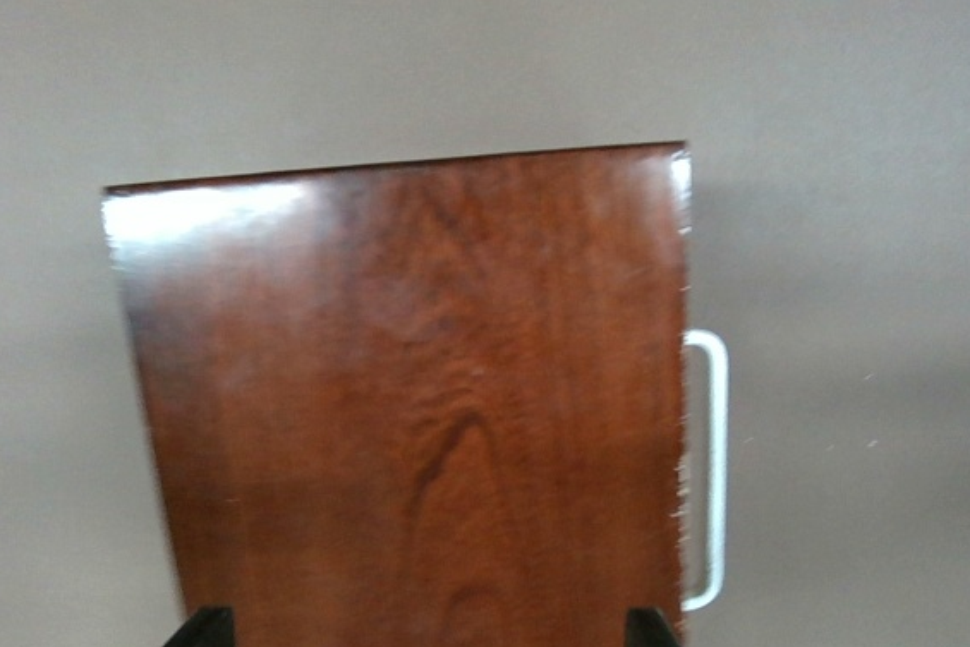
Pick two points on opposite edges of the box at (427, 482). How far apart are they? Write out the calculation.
Real span: about 25.2 cm
Edge pixels: (164, 502), (679, 464)
Span in the image = sqrt((679 - 164)^2 + (502 - 464)^2) = 516 px
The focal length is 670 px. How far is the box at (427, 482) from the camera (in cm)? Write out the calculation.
Depth = focal length * real span / span in the image = 670 * 25.2 / 516 = 32.7 cm
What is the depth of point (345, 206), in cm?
29.2
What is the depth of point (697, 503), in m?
0.539
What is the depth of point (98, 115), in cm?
49.0
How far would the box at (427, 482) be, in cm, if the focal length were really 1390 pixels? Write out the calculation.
Depth = focal length * real span / span in the image = 1390 * 25.2 / 516 = 67.9 cm
